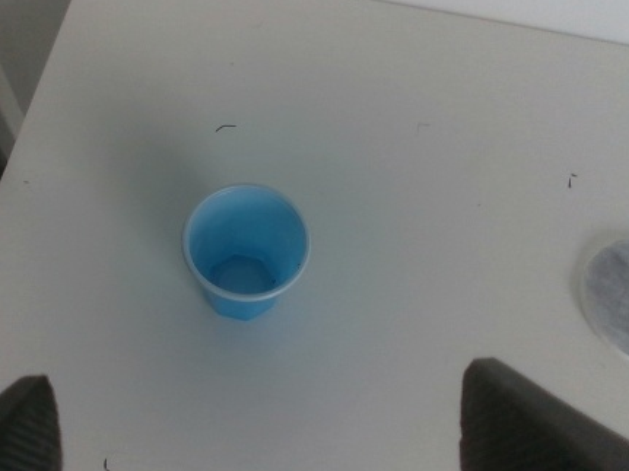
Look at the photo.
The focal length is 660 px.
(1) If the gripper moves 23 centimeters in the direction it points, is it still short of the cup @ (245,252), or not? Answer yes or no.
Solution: yes
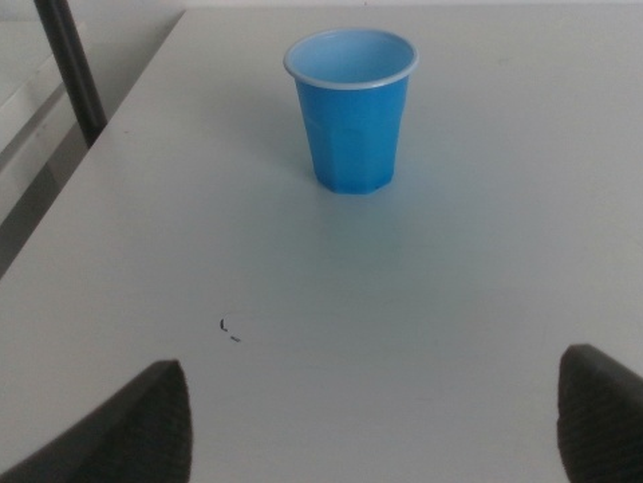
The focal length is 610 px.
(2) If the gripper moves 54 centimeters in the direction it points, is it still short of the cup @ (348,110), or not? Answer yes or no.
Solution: no
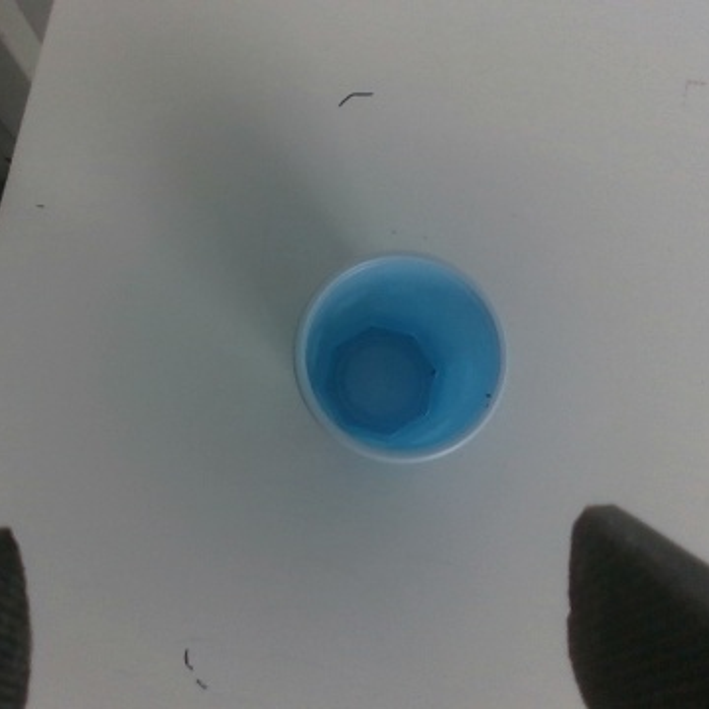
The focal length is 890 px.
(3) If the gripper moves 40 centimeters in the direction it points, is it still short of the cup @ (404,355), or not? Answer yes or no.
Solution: no
